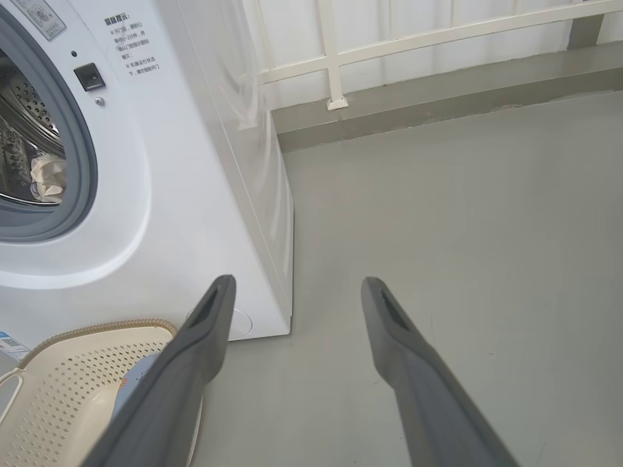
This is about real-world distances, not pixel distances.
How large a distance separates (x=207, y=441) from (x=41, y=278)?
1.119 ft

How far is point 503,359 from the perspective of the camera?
447mm

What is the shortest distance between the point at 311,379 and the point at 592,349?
37.6 centimetres

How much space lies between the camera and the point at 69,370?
0.49 metres

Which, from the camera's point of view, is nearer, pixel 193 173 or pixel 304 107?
pixel 193 173

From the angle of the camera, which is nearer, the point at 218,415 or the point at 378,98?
the point at 218,415

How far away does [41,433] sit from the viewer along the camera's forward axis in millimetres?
445

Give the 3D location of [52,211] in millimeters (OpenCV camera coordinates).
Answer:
(-325, -27, 374)

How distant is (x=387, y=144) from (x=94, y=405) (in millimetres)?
908

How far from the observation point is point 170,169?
0.31 m

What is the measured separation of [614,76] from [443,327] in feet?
3.06

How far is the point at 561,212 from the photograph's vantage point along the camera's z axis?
610mm

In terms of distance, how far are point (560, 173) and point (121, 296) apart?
2.807ft

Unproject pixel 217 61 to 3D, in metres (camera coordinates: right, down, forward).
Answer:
(-0.102, -0.186, 0.337)

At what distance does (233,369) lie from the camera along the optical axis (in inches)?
20.39

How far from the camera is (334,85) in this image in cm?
102.2

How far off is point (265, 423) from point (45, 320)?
392 millimetres

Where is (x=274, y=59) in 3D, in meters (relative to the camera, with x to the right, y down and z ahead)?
(-0.116, -0.550, 1.003)

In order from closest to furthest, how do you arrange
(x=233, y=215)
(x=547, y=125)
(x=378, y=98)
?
(x=233, y=215), (x=547, y=125), (x=378, y=98)

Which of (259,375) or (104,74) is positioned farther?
(259,375)

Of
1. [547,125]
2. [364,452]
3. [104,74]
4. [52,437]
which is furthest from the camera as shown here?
[547,125]

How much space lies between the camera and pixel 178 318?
484 millimetres

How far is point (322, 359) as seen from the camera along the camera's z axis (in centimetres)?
50.2
